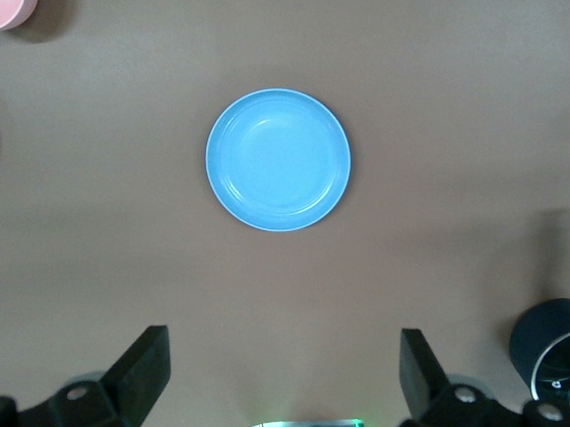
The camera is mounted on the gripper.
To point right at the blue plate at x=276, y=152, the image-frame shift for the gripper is up.
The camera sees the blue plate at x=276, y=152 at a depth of 0.550 meters.
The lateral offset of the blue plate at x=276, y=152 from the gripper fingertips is 0.038 meters left.
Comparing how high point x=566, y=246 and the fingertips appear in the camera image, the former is higher.
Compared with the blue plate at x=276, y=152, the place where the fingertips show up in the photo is lower.
